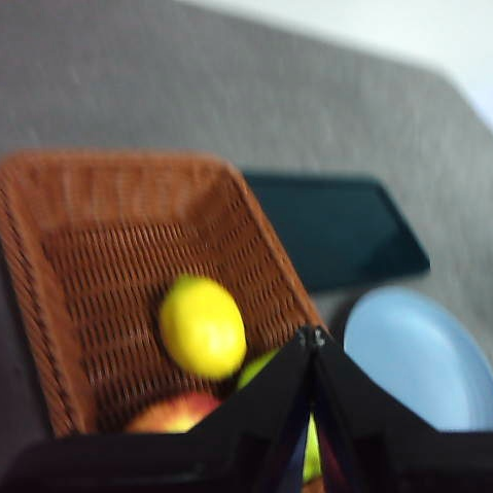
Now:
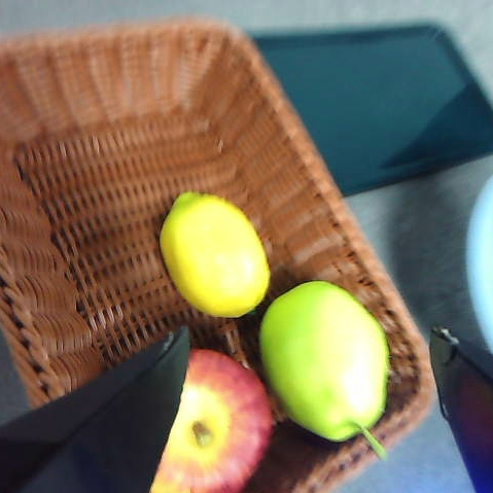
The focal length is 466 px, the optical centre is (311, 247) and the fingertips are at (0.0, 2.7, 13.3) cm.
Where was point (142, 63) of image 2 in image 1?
[156, 181]
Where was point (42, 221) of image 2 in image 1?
[59, 292]
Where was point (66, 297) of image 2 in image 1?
[74, 353]
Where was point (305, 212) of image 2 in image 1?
[275, 300]
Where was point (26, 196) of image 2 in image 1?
[50, 270]
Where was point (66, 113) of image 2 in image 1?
[90, 211]
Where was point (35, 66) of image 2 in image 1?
[77, 173]
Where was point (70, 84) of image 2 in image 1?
[99, 190]
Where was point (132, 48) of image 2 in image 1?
[151, 169]
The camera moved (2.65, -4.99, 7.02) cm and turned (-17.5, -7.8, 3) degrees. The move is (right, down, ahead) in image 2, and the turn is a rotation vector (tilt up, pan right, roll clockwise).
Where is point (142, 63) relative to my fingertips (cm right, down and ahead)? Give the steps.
In image 1: (156, 181)
Lens distortion: small
Corrected for the turn = (156, 181) rotated by (17.5, 7.8, -3) degrees = (206, 37)
Disparity in x = 206 - 142 = 64 px
Pixels from centre = 206 - 311 = -105 px
Depth = (focal length * move right - pixels from centre * move ahead) / disparity = (466 * 2.65 - (-105) * 7.02) / 64 = (1234.9 - (-737.1)) / 64 = 1972 / 64 = 30.8 cm
Right of the camera = (x - centre x) * depth / focal length = (142 - 311) * 30.8 / 466 = -11.2 cm
Down from the camera = (y - centre y) * depth / focal length = (63 - 247) * 30.8 / 466 = -12.2 cm
Offset = (right, down, depth) - fingertips = (-11.2, -12.2, 30.8) - (0.0, 2.7, 13.3) = (-11.2, -14.9, 17.5) cm
Would the fingertips close on that exact spot? no
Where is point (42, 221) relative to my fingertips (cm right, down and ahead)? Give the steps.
In image 1: (59, 292)
Lens distortion: small
Corrected for the turn = (59, 292) rotated by (17.5, 7.8, -3) degrees = (132, 161)
Disparity in x = 132 - 42 = 90 px
Pixels from centre = 132 - 311 = -179 px
Depth = (focal length * move right - pixels from centre * move ahead) / disparity = (466 * 2.65 - (-179) * 7.02) / 90 = (1234.9 - (-1256.58)) / 90 = 2491.48 / 90 = 27.7 cm
Right of the camera ≈ -15.8 cm
Down from the camera ≈ -1.5 cm
Offset = (right, down, depth) - fingertips = (-15.8, -1.5, 27.7) - (0.0, 2.7, 13.3) = (-15.8, -4.2, 14.4) cm
Would the fingertips close on that exact spot? no
